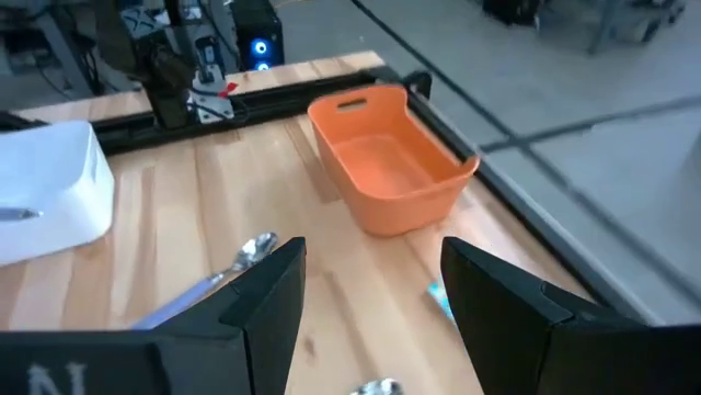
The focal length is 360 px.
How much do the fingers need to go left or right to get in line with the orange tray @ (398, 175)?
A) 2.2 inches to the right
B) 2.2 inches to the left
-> A
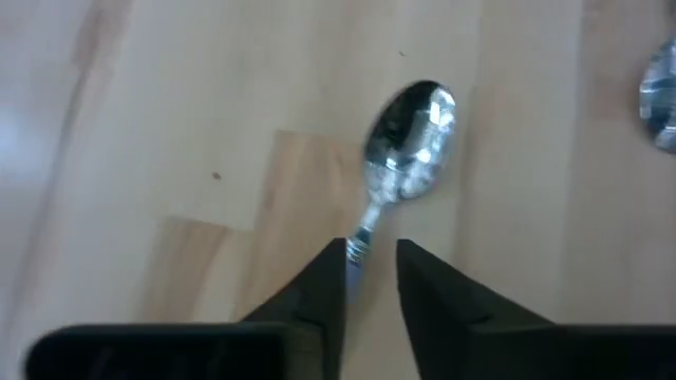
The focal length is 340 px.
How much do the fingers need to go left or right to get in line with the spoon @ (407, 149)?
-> 0.6 inches to the right
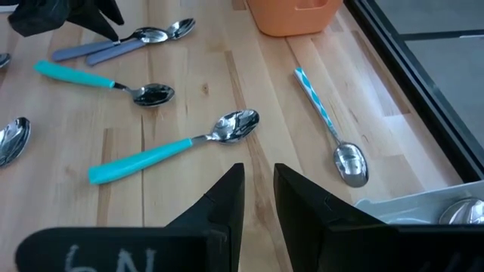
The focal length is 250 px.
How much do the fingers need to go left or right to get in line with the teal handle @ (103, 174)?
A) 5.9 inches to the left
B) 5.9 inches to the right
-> A
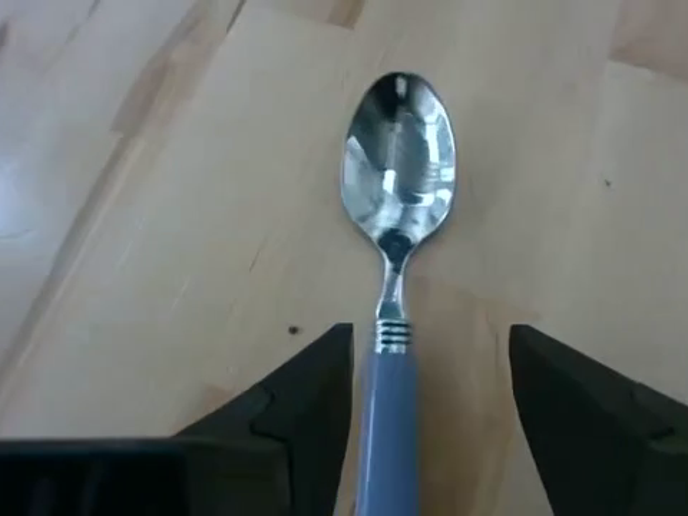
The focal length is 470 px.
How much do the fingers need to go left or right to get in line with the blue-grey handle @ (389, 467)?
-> 0.4 inches to the left
